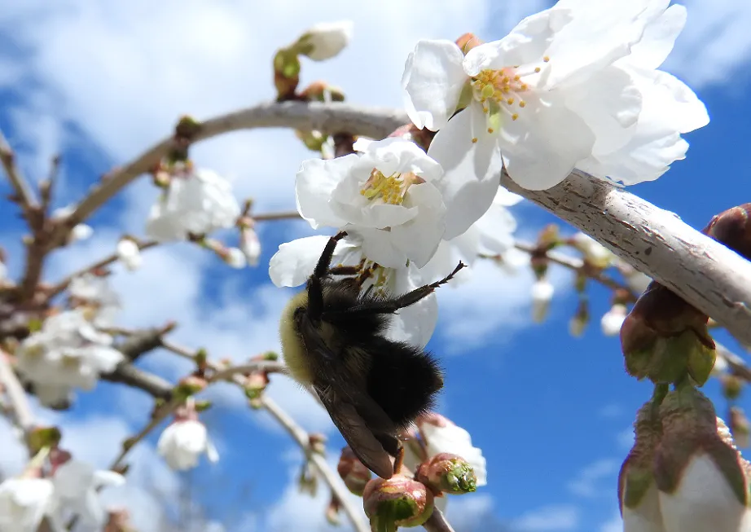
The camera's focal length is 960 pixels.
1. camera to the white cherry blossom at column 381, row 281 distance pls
It's 9.7 centimeters away.
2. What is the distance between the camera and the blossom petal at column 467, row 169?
Approximately 8.0 centimeters.
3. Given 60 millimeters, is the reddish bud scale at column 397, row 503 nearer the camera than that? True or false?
false
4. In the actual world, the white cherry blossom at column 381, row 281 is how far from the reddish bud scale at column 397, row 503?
~2.6 centimeters
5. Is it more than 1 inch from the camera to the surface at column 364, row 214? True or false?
true
